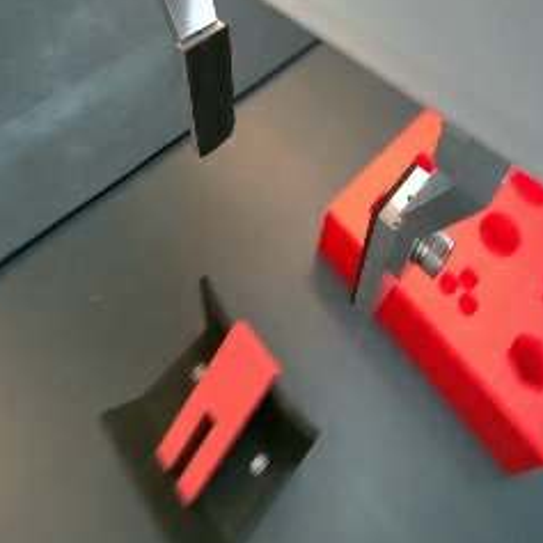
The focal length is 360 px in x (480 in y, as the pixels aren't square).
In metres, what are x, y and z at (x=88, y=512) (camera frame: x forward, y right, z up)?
(0.267, -0.140, -0.138)

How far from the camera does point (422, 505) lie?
0.947ft

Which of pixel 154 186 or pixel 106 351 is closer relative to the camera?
pixel 106 351

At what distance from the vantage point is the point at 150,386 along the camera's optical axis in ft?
1.01

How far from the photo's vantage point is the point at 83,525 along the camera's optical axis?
0.26m

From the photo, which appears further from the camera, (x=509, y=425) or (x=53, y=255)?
(x=53, y=255)

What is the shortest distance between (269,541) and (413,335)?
17.7cm

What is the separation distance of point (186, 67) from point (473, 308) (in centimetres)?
28.3

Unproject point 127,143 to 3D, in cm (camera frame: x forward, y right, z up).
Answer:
(38.3, -15.6, 10.4)

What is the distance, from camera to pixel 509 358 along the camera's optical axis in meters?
0.32

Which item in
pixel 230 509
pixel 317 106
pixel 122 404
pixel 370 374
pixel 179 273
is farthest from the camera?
pixel 317 106

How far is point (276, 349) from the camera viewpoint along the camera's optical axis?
33.1cm

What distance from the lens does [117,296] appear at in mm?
337

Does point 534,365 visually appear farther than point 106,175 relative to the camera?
No

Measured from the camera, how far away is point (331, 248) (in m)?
0.36

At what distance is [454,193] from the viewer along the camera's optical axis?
0.302ft

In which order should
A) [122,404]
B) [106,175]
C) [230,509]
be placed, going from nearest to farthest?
[230,509], [122,404], [106,175]

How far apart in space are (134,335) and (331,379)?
182mm

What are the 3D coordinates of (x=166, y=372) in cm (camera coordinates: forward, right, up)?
(30.6, -9.1, -6.5)

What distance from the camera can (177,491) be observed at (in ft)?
0.86

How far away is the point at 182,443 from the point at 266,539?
0.09 metres

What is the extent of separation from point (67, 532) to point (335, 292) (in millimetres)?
271

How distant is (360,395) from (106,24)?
37.5cm
